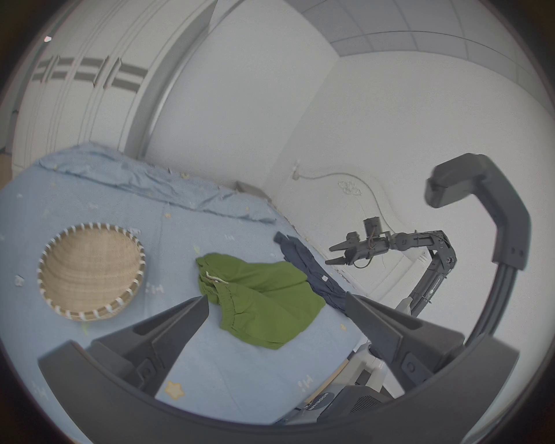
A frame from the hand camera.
**How far do you reckon the surface at column 189, row 136 is from the surface at column 267, row 218, in centimetres? No need to be exact. Say it as you would aloud.**
One hundred twenty-six centimetres.

**Work out how far the surface at column 261, row 208 is from the surface at column 301, row 152. I need it in centimetres. No need to be exact. Say it as you would aloud.**
Ninety-two centimetres.

**Say the depth of the surface at column 301, row 152. I need it in centimetres. No need to be exact. Say it as you would aloud.**
One hundred sixty centimetres.

**What's the depth to the surface at column 261, row 208, in centimetres? No need to be exact. Say it as you would aloud.**
One hundred thirteen centimetres.

